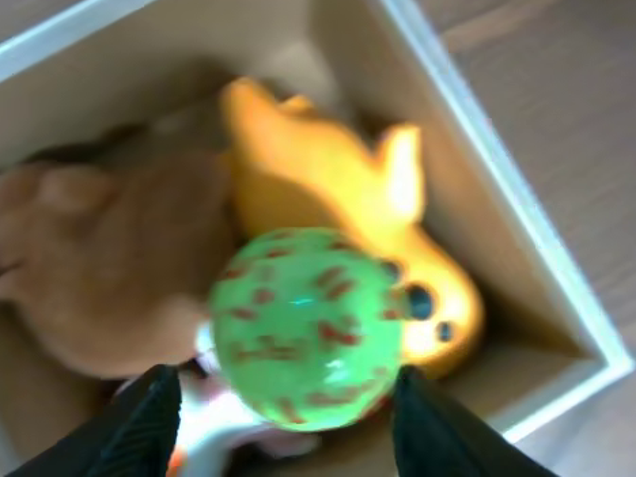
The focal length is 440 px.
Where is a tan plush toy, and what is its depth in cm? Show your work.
Location: (99, 265)
Edges: (104, 171), (114, 377)
Span in pixels = √((114 - 104)² + (377 - 171)²) = 206 px
Physical span ≈ 8.0 cm
Depth = focal length · physical span / span in pixels = 440 · 8.0 / 206 = 17.1 cm
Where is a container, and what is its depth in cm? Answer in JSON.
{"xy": [4, 61], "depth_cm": 15.2}
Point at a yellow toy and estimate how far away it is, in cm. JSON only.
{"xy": [383, 219], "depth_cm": 17.2}
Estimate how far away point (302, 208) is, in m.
0.18
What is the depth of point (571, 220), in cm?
23.7
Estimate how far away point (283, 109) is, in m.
0.18
